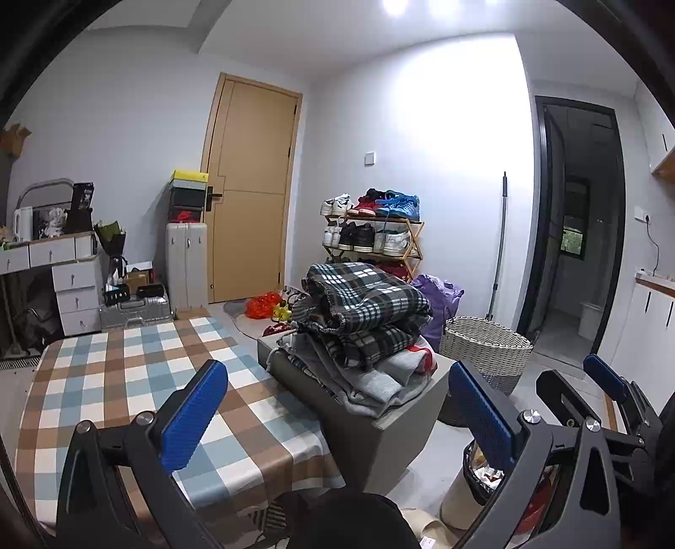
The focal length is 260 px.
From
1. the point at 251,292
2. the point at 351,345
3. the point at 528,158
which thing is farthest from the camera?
the point at 251,292

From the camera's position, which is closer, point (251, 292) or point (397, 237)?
point (397, 237)

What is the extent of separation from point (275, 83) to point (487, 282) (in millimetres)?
2573

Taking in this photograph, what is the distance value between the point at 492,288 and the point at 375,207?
816 millimetres

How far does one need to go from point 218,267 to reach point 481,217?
7.027 ft

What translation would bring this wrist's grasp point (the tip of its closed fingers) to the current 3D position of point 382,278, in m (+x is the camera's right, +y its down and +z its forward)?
(0.083, -0.046, 0.359)

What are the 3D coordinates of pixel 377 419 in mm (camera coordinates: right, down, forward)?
(61, 220, 367)

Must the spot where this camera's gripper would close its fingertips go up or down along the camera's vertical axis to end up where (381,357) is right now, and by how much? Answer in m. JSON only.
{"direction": "down", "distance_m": 0.084}

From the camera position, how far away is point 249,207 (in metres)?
2.21

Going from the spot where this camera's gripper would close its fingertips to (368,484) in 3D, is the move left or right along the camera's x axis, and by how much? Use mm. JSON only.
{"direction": "right", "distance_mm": 58}

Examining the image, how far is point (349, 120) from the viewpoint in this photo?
6.099 feet

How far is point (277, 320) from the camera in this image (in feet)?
6.67

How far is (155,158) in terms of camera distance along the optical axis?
1504 mm

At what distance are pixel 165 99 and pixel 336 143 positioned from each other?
163.4 cm

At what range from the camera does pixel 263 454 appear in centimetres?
30.5

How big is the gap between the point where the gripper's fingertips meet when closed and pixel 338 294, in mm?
279

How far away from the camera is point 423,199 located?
4.808 feet

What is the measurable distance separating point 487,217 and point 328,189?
1.40 m

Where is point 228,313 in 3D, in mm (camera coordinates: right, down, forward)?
(-969, 260, 2079)

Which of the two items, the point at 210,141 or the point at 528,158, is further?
the point at 210,141

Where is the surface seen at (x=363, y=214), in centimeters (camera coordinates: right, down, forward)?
(14.5, -41.1, 146.3)

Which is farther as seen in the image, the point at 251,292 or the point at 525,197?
the point at 251,292

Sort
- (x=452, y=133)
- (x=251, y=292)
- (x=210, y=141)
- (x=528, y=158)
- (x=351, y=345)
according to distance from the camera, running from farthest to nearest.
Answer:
(x=251, y=292)
(x=210, y=141)
(x=452, y=133)
(x=528, y=158)
(x=351, y=345)

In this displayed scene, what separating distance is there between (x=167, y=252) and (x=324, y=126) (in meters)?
1.78

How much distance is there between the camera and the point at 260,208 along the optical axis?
2.29 metres

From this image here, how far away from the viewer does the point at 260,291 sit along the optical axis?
2533 mm

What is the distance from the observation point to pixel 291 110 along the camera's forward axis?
215.0 centimetres
